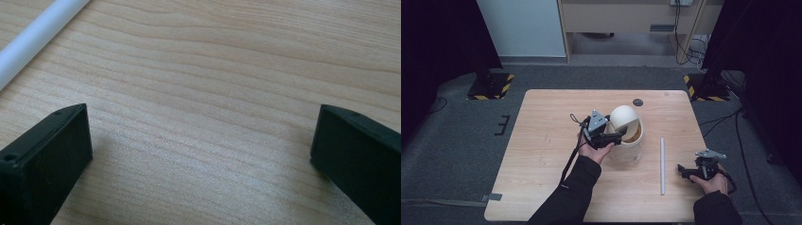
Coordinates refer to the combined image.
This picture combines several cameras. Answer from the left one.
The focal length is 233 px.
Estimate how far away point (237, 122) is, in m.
0.108
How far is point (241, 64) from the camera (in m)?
0.121
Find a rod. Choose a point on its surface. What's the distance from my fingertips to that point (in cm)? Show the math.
Where the fingertips would meet: at (197, 110), depth ~ 11.2 cm
Rod: at (34, 33), depth ~ 12.0 cm
Forward = object depth - fingertip depth = 12.0 - 11.2 = 0.8 cm
Right of the fingertips ~ -8.5 cm
Down from the fingertips ~ -4.0 cm
Distance = sqrt(forward**2 + right**2 + down**2) = sqrt(0.8**2 + (-8.5)**2 + (-4.0)**2) = 9.4 cm
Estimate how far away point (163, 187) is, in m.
0.096
